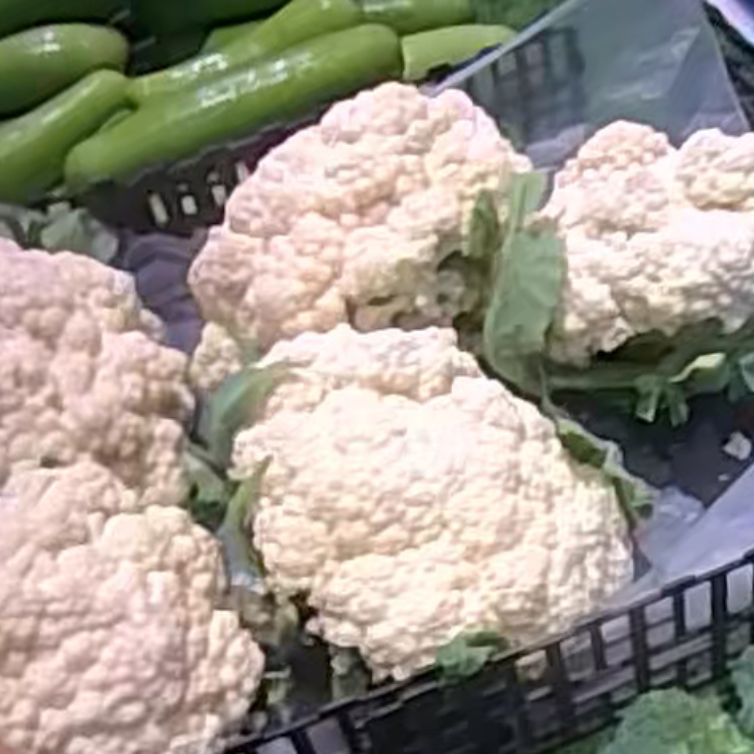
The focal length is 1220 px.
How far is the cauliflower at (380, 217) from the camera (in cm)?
75.6
